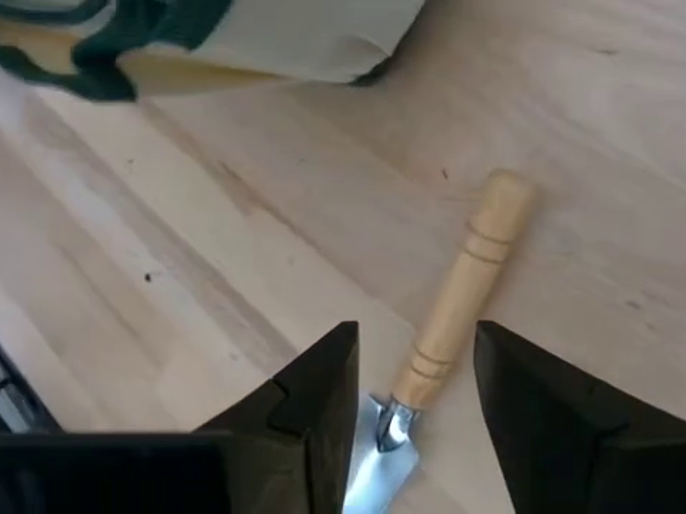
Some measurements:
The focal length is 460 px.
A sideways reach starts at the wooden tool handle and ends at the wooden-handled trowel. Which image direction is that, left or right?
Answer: left
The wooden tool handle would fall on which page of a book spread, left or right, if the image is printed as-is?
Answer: right
